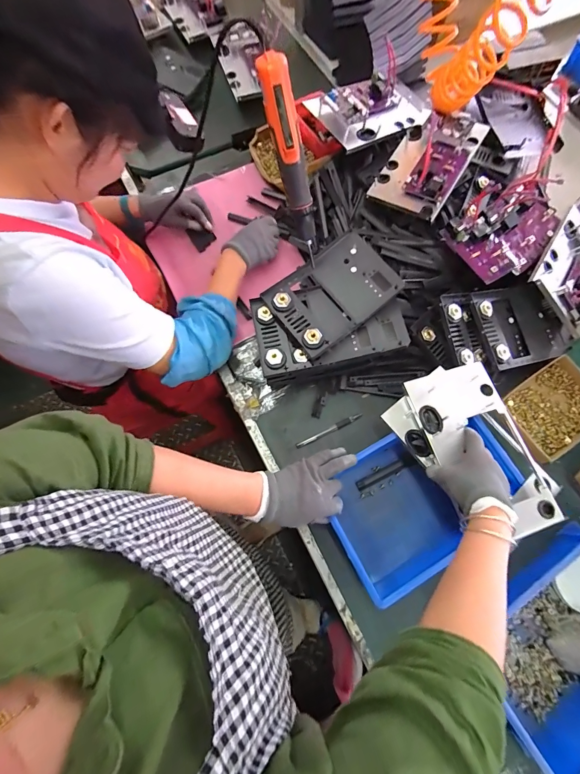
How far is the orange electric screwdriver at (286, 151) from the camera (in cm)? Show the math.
Edges: (270, 49), (312, 259)
Actual span across the line of sight: about 32.6 cm
Span in the image = sqrt((312 - 270)^2 + (259 - 49)^2) = 214 px
Focal length: about 340 px
Distance from the camera = focal length * actual span / span in the image = 340 * 32.6 / 214 = 51.8 cm
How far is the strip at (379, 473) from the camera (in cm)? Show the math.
Edges: (356, 487), (406, 461)
Actual span across the line of sight: about 10.1 cm
Span in the image = sqrt((406 - 356)^2 + (487 - 461)^2) = 56 px
Distance from the camera = focal length * actual span / span in the image = 340 * 10.1 / 56 = 61.3 cm
